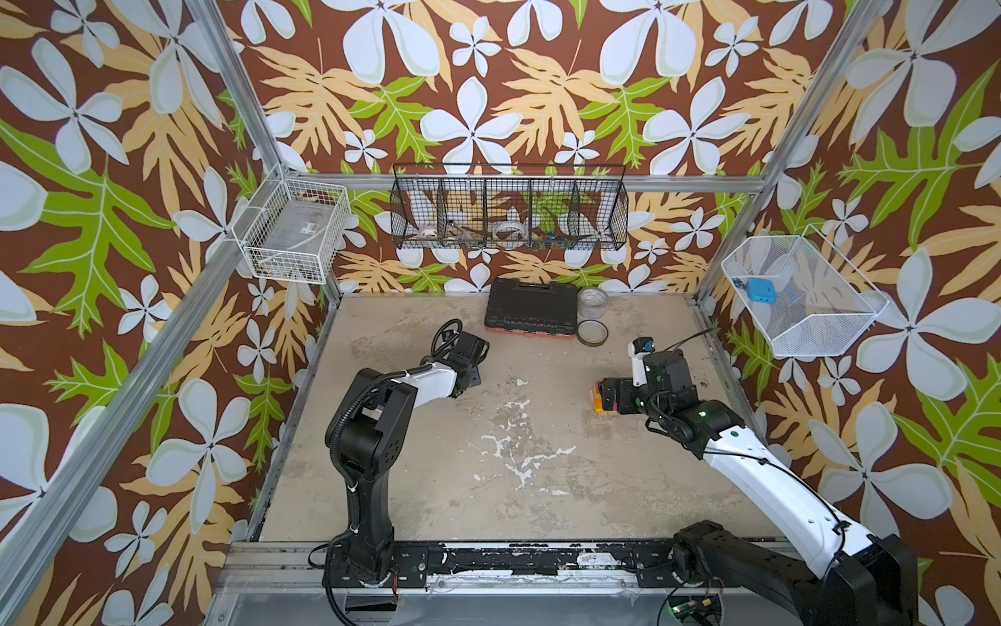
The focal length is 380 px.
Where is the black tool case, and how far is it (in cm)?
(550, 310), 113.7 cm
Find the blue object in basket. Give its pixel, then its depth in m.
(758, 289), 0.875 m
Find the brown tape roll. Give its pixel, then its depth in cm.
(589, 333), 112.3 cm
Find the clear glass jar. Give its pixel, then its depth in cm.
(591, 302), 120.7 cm
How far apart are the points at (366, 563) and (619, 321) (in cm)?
89.2
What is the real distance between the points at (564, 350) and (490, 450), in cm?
35.7
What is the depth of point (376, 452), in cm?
51.4
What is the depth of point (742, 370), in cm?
106.8
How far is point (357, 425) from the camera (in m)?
0.536
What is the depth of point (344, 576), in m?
0.743
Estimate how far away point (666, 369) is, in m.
0.604
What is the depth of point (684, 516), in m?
0.822
